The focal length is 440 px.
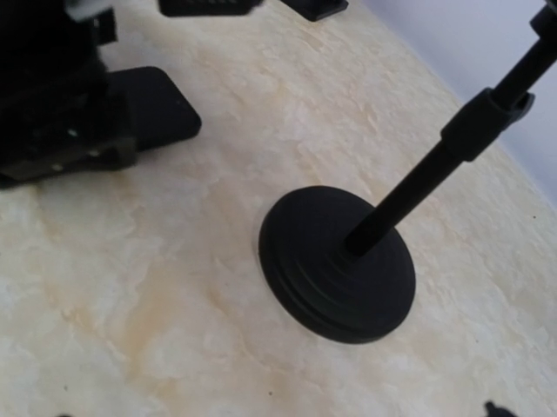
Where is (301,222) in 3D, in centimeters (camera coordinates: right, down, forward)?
(1.7, 0.9, 27.8)

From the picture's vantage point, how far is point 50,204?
0.749ft

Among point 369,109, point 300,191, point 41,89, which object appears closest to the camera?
point 41,89

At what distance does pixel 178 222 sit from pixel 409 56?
448mm

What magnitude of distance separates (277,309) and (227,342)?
0.125 feet

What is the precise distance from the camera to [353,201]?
0.310m

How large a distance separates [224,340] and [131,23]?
0.280m

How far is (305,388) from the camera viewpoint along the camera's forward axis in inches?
9.02

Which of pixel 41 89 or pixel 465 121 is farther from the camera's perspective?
pixel 465 121

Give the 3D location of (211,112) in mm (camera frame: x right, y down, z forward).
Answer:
(-47, -73, 329)

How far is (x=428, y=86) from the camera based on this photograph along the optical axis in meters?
0.535

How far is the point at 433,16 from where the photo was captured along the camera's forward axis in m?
0.580

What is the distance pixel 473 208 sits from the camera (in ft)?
1.342

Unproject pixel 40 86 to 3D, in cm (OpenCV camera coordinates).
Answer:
(-9.6, -5.0, 16.6)

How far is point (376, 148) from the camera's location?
0.396 meters

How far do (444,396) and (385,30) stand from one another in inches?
19.68

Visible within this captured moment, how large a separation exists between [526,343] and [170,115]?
0.330 meters

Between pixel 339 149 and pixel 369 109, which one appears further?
pixel 369 109

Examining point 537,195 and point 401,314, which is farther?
point 537,195

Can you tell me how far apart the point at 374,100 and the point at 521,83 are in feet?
0.928

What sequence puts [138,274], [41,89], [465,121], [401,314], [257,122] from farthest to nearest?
[257,122], [401,314], [138,274], [465,121], [41,89]

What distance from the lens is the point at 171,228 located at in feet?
0.832

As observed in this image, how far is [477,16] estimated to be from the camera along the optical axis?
53.4cm
